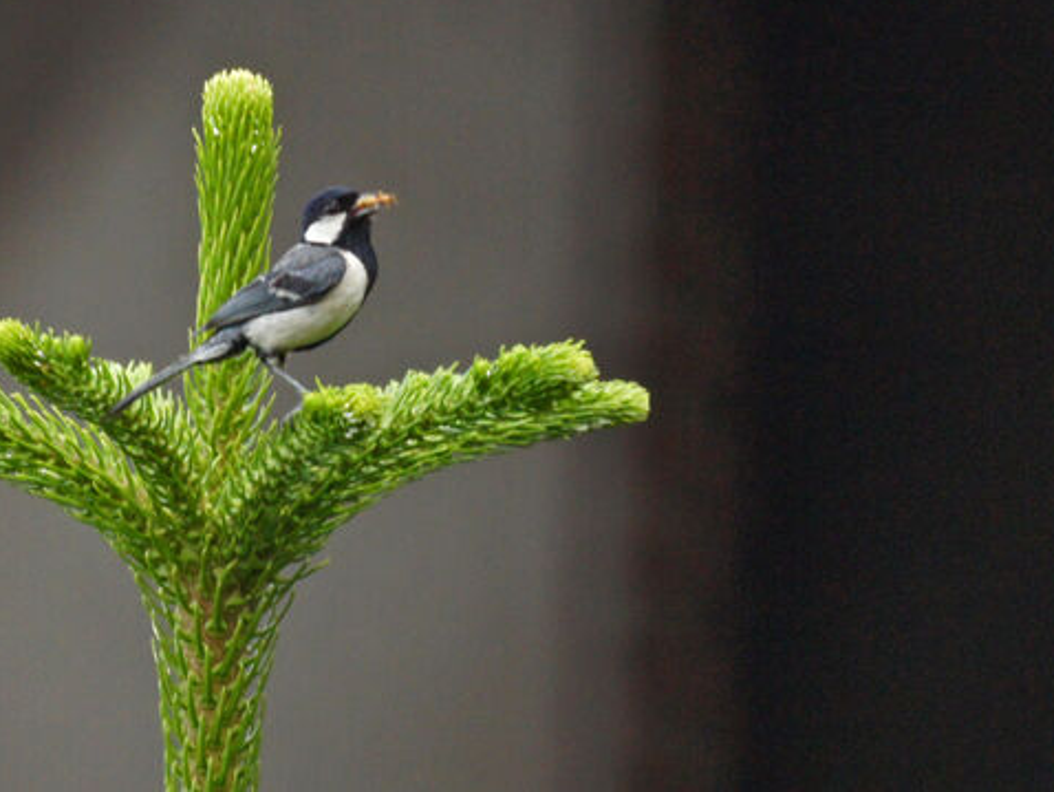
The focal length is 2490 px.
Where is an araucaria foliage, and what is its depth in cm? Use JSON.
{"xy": [208, 448], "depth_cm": 100.7}
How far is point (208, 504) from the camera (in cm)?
96.2
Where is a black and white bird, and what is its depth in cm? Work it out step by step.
Location: (292, 292)
Edge pixels: (109, 415), (393, 201)
Span in pixels = sqrt((393 - 109)^2 + (415 - 201)^2) = 356 px
Physical span: about 13.4 cm
Depth = focal length * physical span / span in pixels = 2490 * 13.4 / 356 = 93.7 cm
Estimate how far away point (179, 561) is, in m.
0.960
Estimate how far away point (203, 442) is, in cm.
100.9
